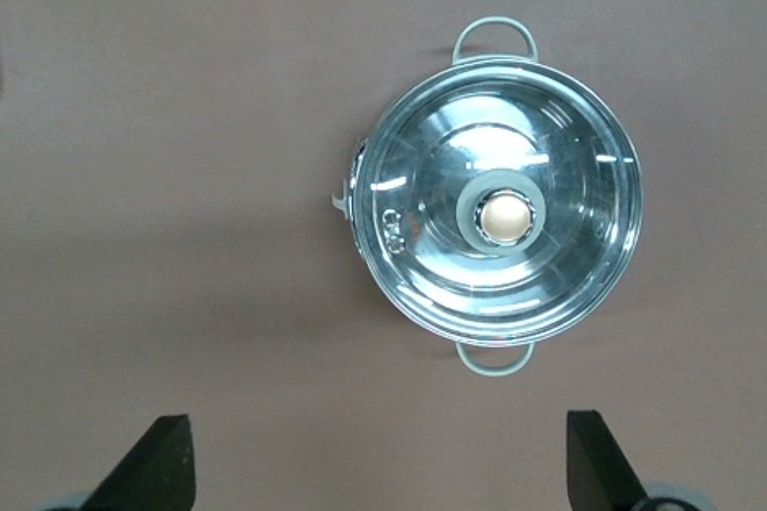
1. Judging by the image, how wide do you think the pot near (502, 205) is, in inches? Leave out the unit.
9.8
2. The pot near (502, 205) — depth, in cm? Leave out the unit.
48.4
